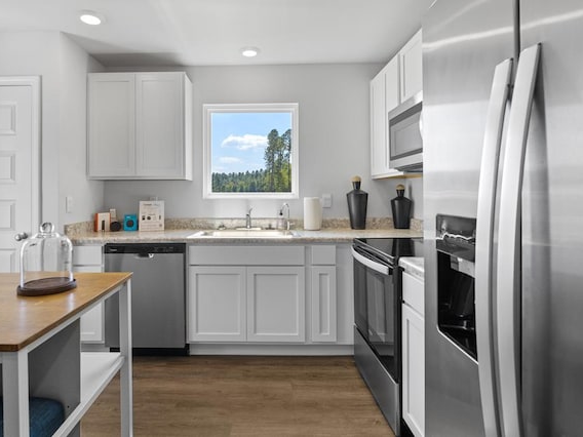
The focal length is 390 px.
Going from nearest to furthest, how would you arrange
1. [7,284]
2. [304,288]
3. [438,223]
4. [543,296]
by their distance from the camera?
1. [543,296]
2. [438,223]
3. [7,284]
4. [304,288]

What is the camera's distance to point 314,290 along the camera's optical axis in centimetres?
288

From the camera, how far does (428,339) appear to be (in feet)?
3.70

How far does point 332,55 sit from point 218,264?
6.58 ft

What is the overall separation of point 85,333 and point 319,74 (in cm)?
288

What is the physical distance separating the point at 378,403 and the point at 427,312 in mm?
1299

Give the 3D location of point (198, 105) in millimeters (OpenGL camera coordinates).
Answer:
(-848, 1038, -3568)

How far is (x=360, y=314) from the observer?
2.61 m

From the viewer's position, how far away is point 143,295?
291 cm

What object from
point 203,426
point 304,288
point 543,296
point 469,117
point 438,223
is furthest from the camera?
point 304,288

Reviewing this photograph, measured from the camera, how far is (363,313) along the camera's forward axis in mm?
2509

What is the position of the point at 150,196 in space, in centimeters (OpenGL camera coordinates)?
(-129, 20, -359)

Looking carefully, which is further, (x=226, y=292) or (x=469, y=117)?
(x=226, y=292)

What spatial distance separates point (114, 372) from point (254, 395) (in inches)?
41.6

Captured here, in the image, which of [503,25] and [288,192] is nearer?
[503,25]

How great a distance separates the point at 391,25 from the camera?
2760 mm

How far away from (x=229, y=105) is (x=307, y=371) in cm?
238

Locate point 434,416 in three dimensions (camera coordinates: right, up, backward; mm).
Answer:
(402, -557, -1069)

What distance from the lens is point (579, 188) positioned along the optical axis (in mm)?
530

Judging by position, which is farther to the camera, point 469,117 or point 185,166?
point 185,166

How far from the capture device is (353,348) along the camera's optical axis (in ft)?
9.55

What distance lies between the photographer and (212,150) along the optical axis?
12.0 ft

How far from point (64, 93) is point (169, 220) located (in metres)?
1.29
